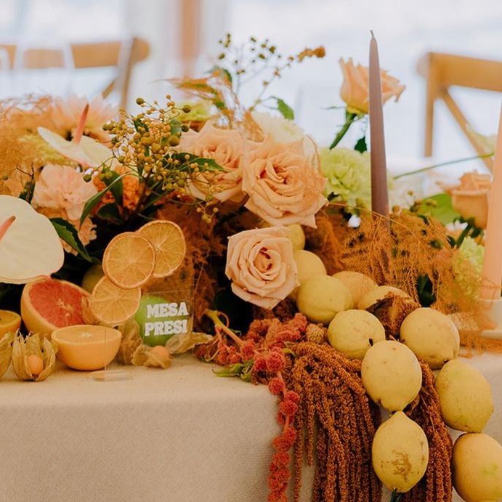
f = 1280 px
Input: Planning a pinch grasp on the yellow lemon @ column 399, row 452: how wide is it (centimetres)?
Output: Somewhere near 5.8 centimetres.
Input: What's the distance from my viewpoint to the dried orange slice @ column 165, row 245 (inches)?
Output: It's roughly 55.8 inches from the lens.
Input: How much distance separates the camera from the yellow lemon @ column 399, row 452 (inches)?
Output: Around 51.1 inches.
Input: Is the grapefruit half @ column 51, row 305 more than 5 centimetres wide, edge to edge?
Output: Yes
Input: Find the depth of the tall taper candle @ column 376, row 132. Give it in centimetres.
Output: 152.0 centimetres from the camera.
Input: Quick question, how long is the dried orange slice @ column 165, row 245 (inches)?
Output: 2.4 inches end to end.
